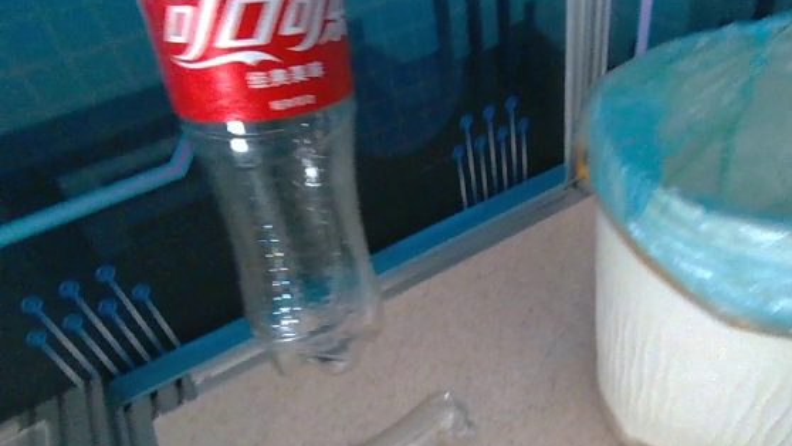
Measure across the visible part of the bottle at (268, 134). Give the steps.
Actual span ≈ 5.7 cm
Edges: (199, 159), (353, 104)
Apparent span = √((353 − 199)² + (159 − 104)²) = 164 px
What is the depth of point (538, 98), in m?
0.79
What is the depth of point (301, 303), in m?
0.23
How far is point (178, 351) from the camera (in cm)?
68.8
